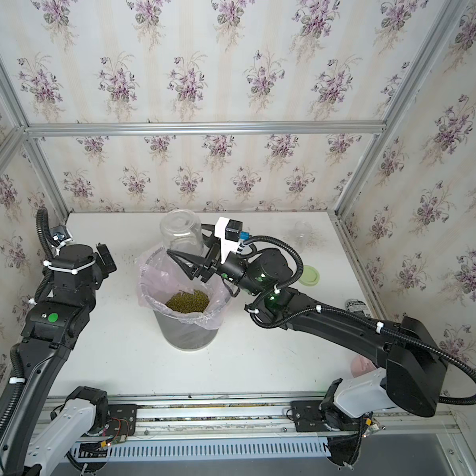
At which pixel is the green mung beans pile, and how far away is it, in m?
(194, 301), 0.925 m
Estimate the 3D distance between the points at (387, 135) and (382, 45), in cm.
27.8
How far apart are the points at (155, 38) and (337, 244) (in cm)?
94.1
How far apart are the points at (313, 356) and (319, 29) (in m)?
0.922
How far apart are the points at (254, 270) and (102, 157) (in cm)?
79.1
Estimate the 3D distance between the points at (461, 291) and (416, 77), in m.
0.612
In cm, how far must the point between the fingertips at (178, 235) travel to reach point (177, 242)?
4.3
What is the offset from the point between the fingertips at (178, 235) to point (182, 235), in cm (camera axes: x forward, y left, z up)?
-6.0, -1.0, 0.1
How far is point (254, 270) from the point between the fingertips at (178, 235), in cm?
17.4
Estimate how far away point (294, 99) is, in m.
0.939
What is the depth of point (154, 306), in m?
0.671
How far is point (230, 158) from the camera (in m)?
1.094
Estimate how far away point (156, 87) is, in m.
0.900
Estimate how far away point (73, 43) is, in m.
0.803
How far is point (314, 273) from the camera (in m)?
1.035
